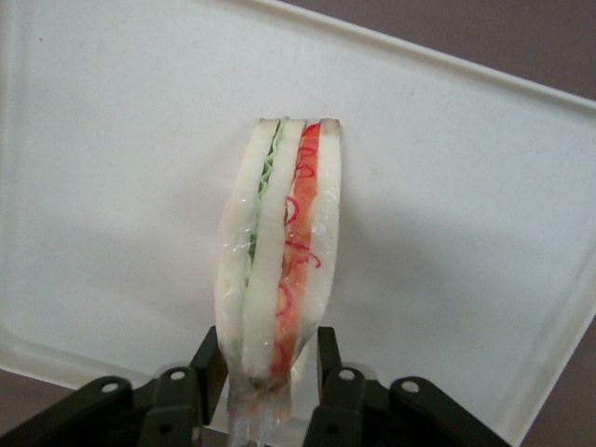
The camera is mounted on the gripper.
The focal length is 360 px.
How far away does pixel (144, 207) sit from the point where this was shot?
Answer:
About 8.7in
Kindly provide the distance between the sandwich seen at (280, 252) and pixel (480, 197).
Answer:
About 5.3in
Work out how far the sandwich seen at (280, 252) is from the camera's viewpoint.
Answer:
About 5.5in
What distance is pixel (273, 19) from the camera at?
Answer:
About 7.5in
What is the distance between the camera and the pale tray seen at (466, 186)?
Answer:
About 8.1in
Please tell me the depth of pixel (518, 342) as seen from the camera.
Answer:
About 9.0in
